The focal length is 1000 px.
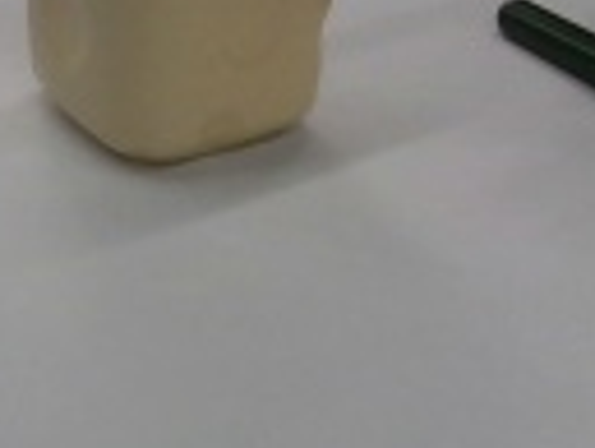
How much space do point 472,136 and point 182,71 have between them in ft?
0.379

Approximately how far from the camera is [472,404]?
24.3 cm

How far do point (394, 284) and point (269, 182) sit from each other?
6.1cm

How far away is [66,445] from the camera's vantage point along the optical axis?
216 mm

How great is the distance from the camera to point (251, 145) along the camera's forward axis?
0.340 metres

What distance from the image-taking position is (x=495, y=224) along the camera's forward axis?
1.032ft

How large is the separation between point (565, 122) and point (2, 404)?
0.787 feet

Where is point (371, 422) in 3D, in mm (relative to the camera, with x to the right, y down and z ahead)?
(17, 46, 233)

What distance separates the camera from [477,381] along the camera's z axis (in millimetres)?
251

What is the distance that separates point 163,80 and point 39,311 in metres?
0.084

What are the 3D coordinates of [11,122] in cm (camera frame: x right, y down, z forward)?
(-9.8, -3.5, 33.8)

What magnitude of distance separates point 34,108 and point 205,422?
6.49 inches

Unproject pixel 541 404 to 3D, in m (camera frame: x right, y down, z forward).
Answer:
(0.058, 0.043, 0.246)

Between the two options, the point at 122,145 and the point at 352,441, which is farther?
the point at 122,145

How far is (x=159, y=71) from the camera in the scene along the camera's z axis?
0.297 metres

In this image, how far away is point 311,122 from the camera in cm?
36.0

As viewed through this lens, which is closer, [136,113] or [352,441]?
[352,441]

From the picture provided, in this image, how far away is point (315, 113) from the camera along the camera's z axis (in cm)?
36.5

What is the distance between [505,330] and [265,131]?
0.364 feet

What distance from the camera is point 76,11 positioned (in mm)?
302
